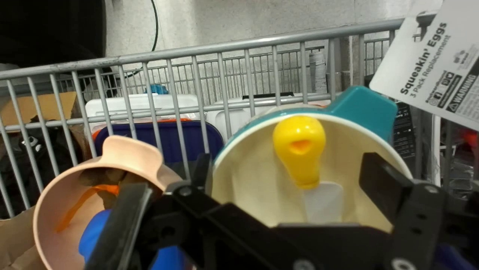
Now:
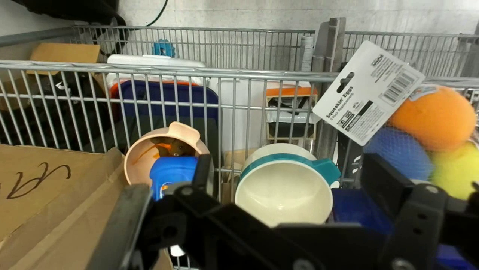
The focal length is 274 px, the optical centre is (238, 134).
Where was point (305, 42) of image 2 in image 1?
[314, 58]
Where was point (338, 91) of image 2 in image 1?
[416, 39]
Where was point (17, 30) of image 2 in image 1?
out of view
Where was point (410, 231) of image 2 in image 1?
on the gripper
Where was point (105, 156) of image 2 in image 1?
[13, 221]
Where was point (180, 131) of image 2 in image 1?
[124, 153]
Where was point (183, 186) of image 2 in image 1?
on the gripper
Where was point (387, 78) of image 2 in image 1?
out of view
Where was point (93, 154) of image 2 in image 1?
[4, 220]
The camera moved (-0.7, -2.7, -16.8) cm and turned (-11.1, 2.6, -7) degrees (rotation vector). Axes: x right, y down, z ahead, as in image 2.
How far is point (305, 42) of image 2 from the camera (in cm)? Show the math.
Match in image 1: (314, 58)
Lens distortion: small
With the camera's turn undone = (314, 58) rotated by (11.1, -2.6, 7) degrees = (318, 8)
Shift in y = 8 - 42 = -34 px
Pixels from centre = 8 - 134 = -126 px
Depth = (focal length * move down - pixels from centre * move ahead) / shift = (274 * (-2.7) - (-126) * (-16.8)) / (-34) = (-739.8 - 2116.8) / (-34) = -2856.6 / (-34) = 84.0 cm
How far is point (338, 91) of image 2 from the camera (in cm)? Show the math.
Match in image 1: (416, 39)
Lens distortion: small
With the camera's turn undone = (416, 39) rotated by (11.1, -2.6, 7) degrees = (426, 3)
Shift in x = 426 - 338 = 88 px
Pixels from centre = 426 - 238 = 188 px
Depth = (focal length * move right - pixels from centre * move ahead) / shift = (274 * (-0.7) - 188 * (-16.8)) / 88 = (-191.8 - (-3158.4)) / 88 = 2966.6 / 88 = 33.7 cm
